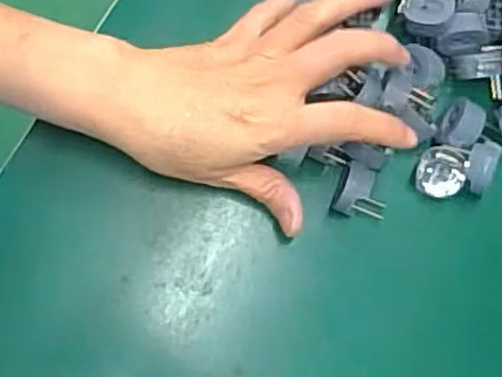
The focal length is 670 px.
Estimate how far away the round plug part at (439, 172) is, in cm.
38.1
